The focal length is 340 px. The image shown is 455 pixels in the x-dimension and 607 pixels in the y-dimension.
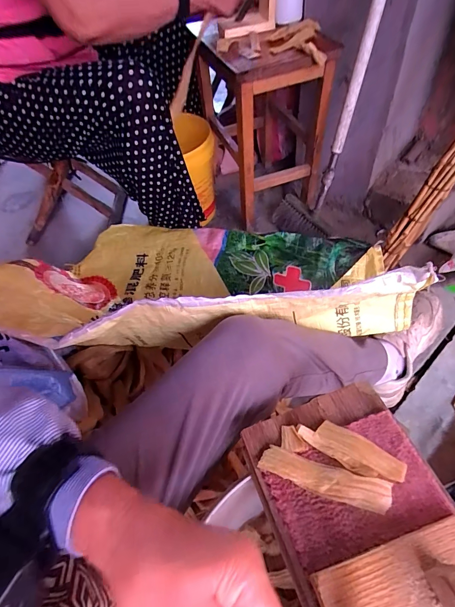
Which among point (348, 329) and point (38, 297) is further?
point (38, 297)

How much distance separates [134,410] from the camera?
15.32 inches

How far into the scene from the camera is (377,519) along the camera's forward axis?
0.984 feet

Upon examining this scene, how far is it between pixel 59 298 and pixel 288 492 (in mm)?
541

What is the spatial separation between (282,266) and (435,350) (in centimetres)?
37.8

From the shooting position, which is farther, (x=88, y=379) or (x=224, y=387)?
(x=88, y=379)

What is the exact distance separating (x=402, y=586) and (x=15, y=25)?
942 mm

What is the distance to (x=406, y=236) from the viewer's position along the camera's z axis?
737 millimetres

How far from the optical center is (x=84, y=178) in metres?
1.094

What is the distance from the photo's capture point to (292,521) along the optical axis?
0.998 feet

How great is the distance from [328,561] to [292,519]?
0.041m

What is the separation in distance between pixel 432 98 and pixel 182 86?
2.230 ft

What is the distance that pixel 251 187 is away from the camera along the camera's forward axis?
2.907 feet

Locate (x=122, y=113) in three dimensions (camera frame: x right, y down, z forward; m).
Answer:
(-0.191, -0.344, 0.627)

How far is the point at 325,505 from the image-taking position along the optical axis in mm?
309

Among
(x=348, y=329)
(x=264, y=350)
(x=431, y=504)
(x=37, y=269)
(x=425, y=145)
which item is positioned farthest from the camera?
(x=425, y=145)

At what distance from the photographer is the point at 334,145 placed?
793 millimetres

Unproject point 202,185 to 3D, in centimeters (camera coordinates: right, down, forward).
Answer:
(-6.9, -32.4, 94.9)

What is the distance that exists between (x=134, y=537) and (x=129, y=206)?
3.672ft

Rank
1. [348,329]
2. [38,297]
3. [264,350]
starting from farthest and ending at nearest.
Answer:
1. [38,297]
2. [348,329]
3. [264,350]

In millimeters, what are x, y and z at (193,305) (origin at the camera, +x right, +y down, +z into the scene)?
(-43, 2, 428)

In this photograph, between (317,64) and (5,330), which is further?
(317,64)

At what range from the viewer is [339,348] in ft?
1.774
